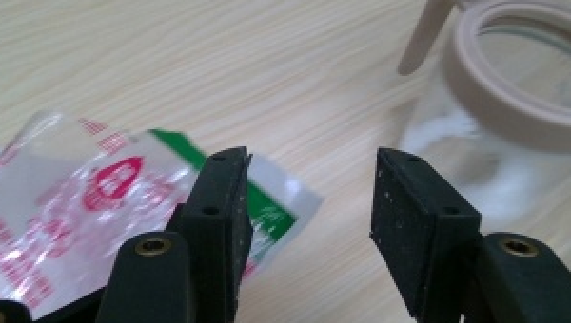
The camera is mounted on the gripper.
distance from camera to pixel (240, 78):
28.1 cm.
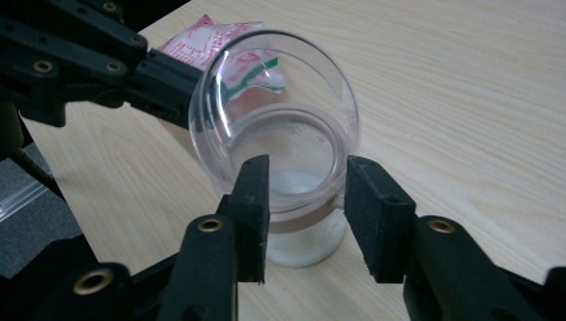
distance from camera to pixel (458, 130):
26.0 cm.
